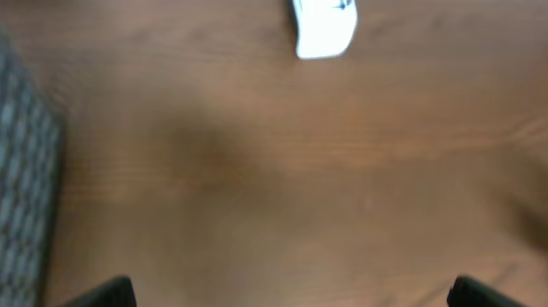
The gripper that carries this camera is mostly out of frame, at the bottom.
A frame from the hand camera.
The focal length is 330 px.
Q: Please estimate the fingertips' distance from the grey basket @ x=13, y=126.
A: around 29.5 centimetres
